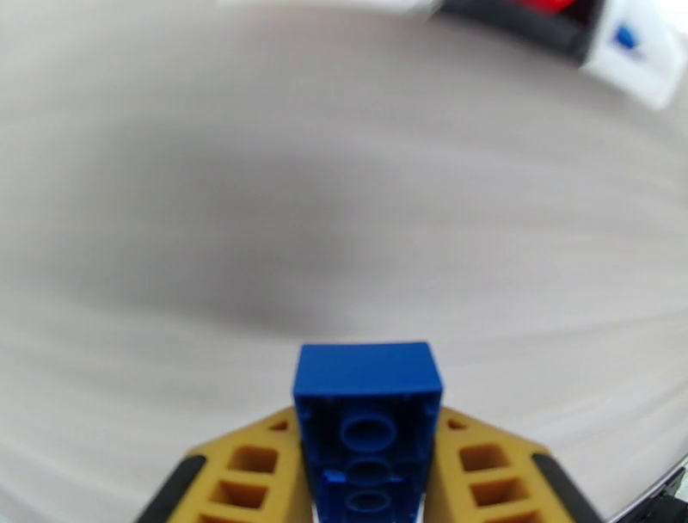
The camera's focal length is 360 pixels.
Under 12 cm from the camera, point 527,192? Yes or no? no
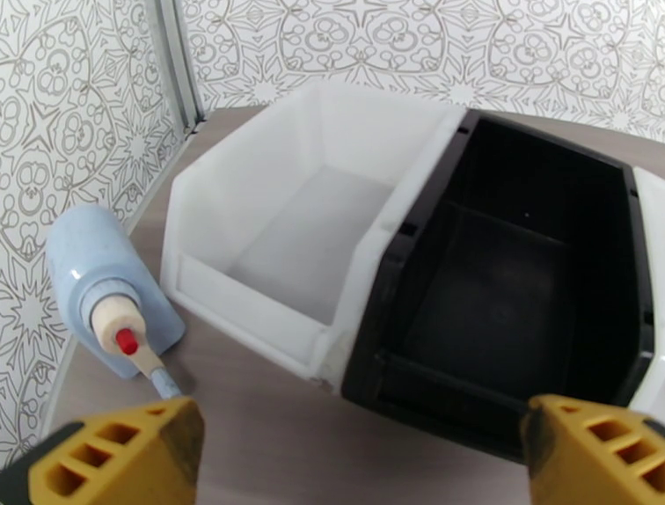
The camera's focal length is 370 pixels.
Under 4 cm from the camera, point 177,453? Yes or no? no
